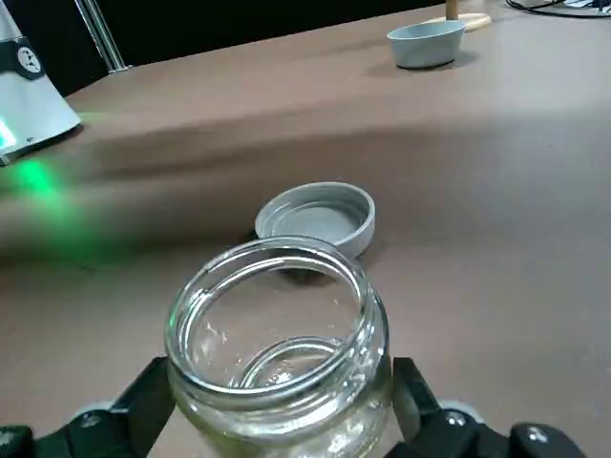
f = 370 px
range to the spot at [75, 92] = 101.0 centimeters
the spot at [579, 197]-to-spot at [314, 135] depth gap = 18.0 centimeters
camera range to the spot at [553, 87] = 42.1 centimeters
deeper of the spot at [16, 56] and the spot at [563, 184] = the spot at [16, 56]
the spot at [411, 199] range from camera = 28.9 centimeters
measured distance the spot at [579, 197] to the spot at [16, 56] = 73.4 centimeters
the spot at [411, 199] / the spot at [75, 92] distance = 107.9 centimeters
